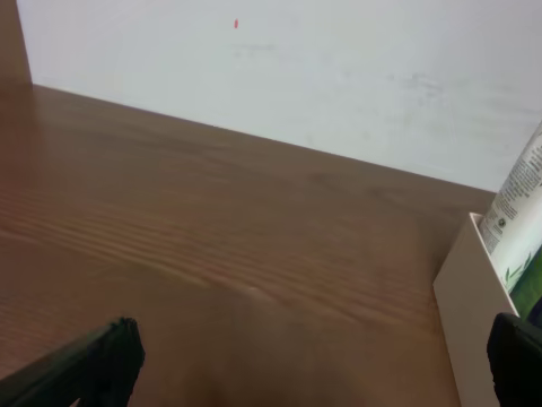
For this image, is the camera closer to pixel column 251, row 135 or not, when compared with pixel column 496, row 75? True or false? Answer: false
Let me know the depth of pixel column 182, row 176. Measure in metres. Digits only. Answer: 0.483
distance camera pixel column 62, row 175
Measure in metres. Digits only. Answer: 0.449
